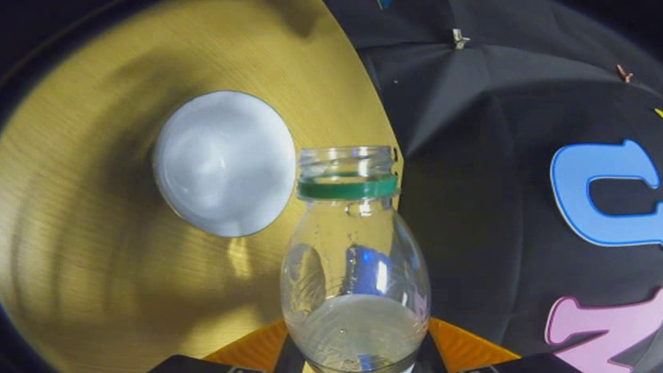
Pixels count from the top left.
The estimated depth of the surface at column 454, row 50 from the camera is 44.8 cm.
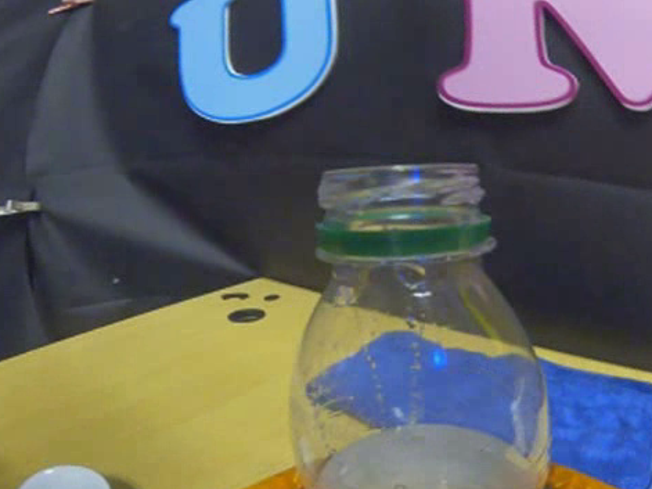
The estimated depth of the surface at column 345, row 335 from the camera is 8.8 cm.
